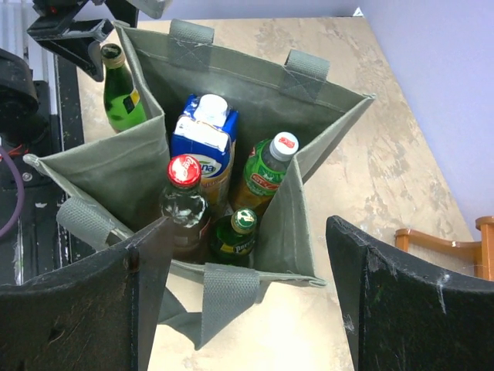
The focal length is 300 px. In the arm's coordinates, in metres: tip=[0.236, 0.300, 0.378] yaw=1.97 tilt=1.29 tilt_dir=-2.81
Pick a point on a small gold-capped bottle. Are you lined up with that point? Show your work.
Small gold-capped bottle: pixel (234, 235)
Spot straight below the gripper: (202, 285)
Offset right in the image ≈ 0.026 m
Offset up in the image ≈ 0.047 m
Image right, in the arm's axes = (cos(yaw), sin(yaw)) = (cos(1.97), sin(1.97)) = (-0.389, 0.921)
Image up, in the arm's axes = (-sin(yaw), cos(yaw)) = (-0.921, -0.389)
Move = offset right × image right + offset up × image up = 0.026 × (-0.389, 0.921) + 0.047 × (-0.921, -0.389) = (-0.053, 0.006) m
Target = tip + move = (0.236, 0.300) + (-0.053, 0.006) = (0.183, 0.306) m
Distance to move = √((-0.053)² + 0.006²) = 0.053 m
Lined up (within 0.02 m)? 0.053 ≥ 0.02, so no
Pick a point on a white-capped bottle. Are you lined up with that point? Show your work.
White-capped bottle: pixel (266, 173)
Spot straight below the gripper: (202, 285)
Offset right in the image ≈ 0.060 m
Offset up in the image ≈ 0.116 m
Image right, in the arm's axes = (cos(yaw), sin(yaw)) = (cos(1.97), sin(1.97)) = (-0.389, 0.921)
Image up, in the arm's axes = (-sin(yaw), cos(yaw)) = (-0.921, -0.389)
Move = offset right × image right + offset up × image up = 0.060 × (-0.389, 0.921) + 0.116 × (-0.921, -0.389) = (-0.130, 0.010) m
Target = tip + move = (0.236, 0.300) + (-0.130, 0.010) = (0.106, 0.310) m
Distance to move = √((-0.130)² + 0.010²) = 0.130 m
Lined up (within 0.02 m)? 0.130 ≥ 0.02, so no
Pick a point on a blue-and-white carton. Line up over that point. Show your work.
Blue-and-white carton: pixel (204, 136)
Spot straight below the gripper: (202, 285)
Offset right in the image ≈ -0.019 m
Offset up in the image ≈ 0.127 m
Image right, in the arm's axes = (cos(yaw), sin(yaw)) = (cos(1.97), sin(1.97)) = (-0.389, 0.921)
Image up, in the arm's axes = (-sin(yaw), cos(yaw)) = (-0.921, -0.389)
Move = offset right × image right + offset up × image up = -0.019 × (-0.389, 0.921) + 0.127 × (-0.921, -0.389) = (-0.110, -0.067) m
Target = tip + move = (0.236, 0.300) + (-0.110, -0.067) = (0.126, 0.233) m
Distance to move = √((-0.110)² + (-0.067)²) = 0.129 m
Lined up to begin with (within 0.02 m)? 0.129 ≥ 0.02, so no
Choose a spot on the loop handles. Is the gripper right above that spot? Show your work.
Loop handles: pixel (308, 62)
Spot straight below the gripper: (202, 285)
Offset right in the image ≈ 0.069 m
Offset up in the image ≈ 0.174 m
Image right, in the arm's axes = (cos(yaw), sin(yaw)) = (cos(1.97), sin(1.97)) = (-0.389, 0.921)
Image up, in the arm's axes = (-sin(yaw), cos(yaw)) = (-0.921, -0.389)
Move = offset right × image right + offset up × image up = 0.069 × (-0.389, 0.921) + 0.174 × (-0.921, -0.389) = (-0.187, -0.004) m
Target = tip + move = (0.236, 0.300) + (-0.187, -0.004) = (0.049, 0.296) m
Distance to move = √((-0.187)² + (-0.004)²) = 0.187 m
Lined up (within 0.02 m)? 0.187 ≥ 0.02, so no
